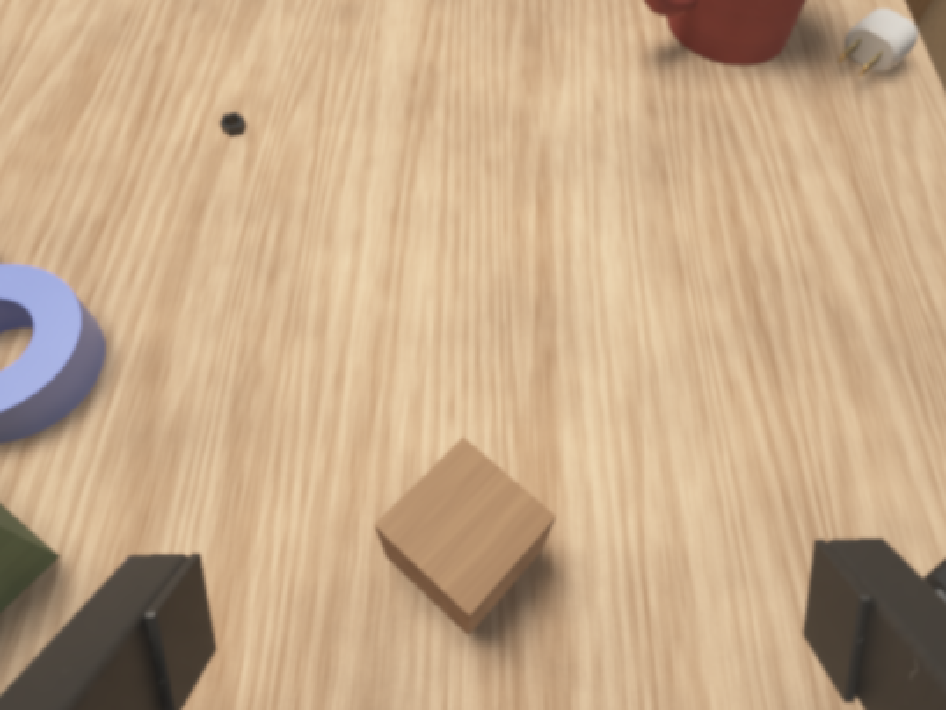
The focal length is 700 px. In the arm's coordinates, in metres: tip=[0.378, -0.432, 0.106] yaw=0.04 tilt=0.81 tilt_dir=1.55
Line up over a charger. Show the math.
Charger: pixel (880, 41)
Going straight down, the gripper lands at: (488, 663)
Gap right in the picture ≈ 0.198 m
Gap up in the picture ≈ 0.285 m
Picture right, in the arm's axes = (cos(yaw), sin(yaw)) = (cos(0.04), sin(0.04)) = (0.999, 0.040)
Picture up, in the arm's axes = (-sin(yaw), cos(yaw)) = (-0.040, 0.999)
Move = gap right * picture right + gap up * picture up = 0.198 * (0.999, 0.040) + 0.285 * (-0.040, 0.999) = (0.186, 0.293) m
Goal = tip + move = (0.378, -0.432) + (0.186, 0.293) = (0.564, -0.139) m
Distance to move = sqrt(0.186^2 + 0.293^2) = 0.347 m
Lined up before the move (within 0.02 m)? 0.347 >= 0.02, so no
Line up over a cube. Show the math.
Cube: pixel (465, 533)
Going straight down, the gripper lands at: (488, 663)
Gap right in the picture ≈ -0.008 m
Gap up in the picture ≈ 0.029 m
Picture right, in the arm's axes = (cos(yaw), sin(yaw)) = (cos(0.04), sin(0.04)) = (0.999, 0.040)
Picture up, in the arm's axes = (-sin(yaw), cos(yaw)) = (-0.040, 0.999)
Move = gap right * picture right + gap up * picture up = -0.008 * (0.999, 0.040) + 0.029 * (-0.040, 0.999) = (-0.009, 0.029) m
Goal = tip + move = (0.378, -0.432) + (-0.009, 0.029) = (0.369, -0.403) m
Distance to move = sqrt((-0.009)^2 + 0.029^2) = 0.030 m
Lined up before the move (within 0.02 m)? 0.030 >= 0.02, so no
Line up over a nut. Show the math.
Nut: pixel (232, 123)
Going straight down, the gripper lands at: (488, 663)
Gap right in the picture ≈ -0.114 m
Gap up in the picture ≈ 0.226 m
Picture right, in the arm's axes = (cos(yaw), sin(yaw)) = (cos(0.04), sin(0.04)) = (0.999, 0.040)
Picture up, in the arm's axes = (-sin(yaw), cos(yaw)) = (-0.040, 0.999)
Move = gap right * picture right + gap up * picture up = -0.114 * (0.999, 0.040) + 0.226 * (-0.040, 0.999) = (-0.123, 0.221) m
Goal = tip + move = (0.378, -0.432) + (-0.123, 0.221) = (0.255, -0.211) m
Distance to move = sqrt((-0.123)^2 + 0.221^2) = 0.253 m
Lined up before the move (within 0.02 m)? 0.253 >= 0.02, so no
